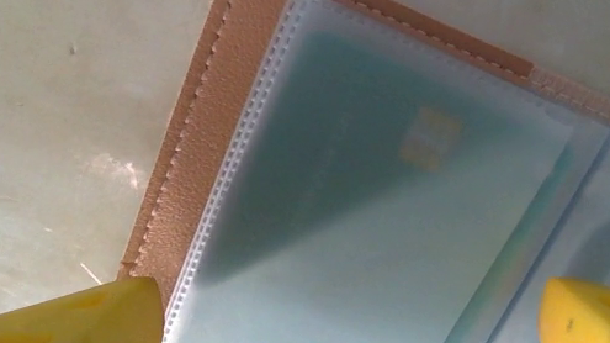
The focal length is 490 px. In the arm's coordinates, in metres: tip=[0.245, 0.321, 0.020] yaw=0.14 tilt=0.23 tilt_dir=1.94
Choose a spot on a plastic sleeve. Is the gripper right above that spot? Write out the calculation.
Plastic sleeve: pixel (324, 225)
Spot straight below the gripper: (353, 284)
Error right in the image ≈ -0.006 m
Error up in the image ≈ 0.014 m
Image right, in the arm's axes = (cos(yaw), sin(yaw)) = (cos(0.14), sin(0.14)) = (0.990, 0.140)
Image up, in the arm's axes = (-sin(yaw), cos(yaw)) = (-0.140, 0.990)
Move = error right * image right + error up * image up = -0.006 * (0.990, 0.140) + 0.014 * (-0.140, 0.990) = (-0.008, 0.013) m
New position = tip + move = (0.245, 0.321) + (-0.008, 0.013) = (0.237, 0.334) m
Distance to move = sqrt((-0.008)^2 + 0.013^2) = 0.015 m
Lined up (within 0.02 m)? 0.015 < 0.02, so yes
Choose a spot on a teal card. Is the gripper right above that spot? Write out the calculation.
Teal card: pixel (410, 175)
Spot straight below the gripper: (353, 284)
Error right in the image ≈ 0.010 m
Error up in the image ≈ 0.024 m
Image right, in the arm's axes = (cos(yaw), sin(yaw)) = (cos(0.14), sin(0.14)) = (0.990, 0.140)
Image up, in the arm's axes = (-sin(yaw), cos(yaw)) = (-0.140, 0.990)
Move = error right * image right + error up * image up = 0.010 * (0.990, 0.140) + 0.024 * (-0.140, 0.990) = (0.007, 0.025) m
New position = tip + move = (0.245, 0.321) + (0.007, 0.025) = (0.252, 0.346) m
Distance to move = sqrt(0.007^2 + 0.025^2) = 0.026 m
Lined up (within 0.02 m)? 0.026 >= 0.02, so no
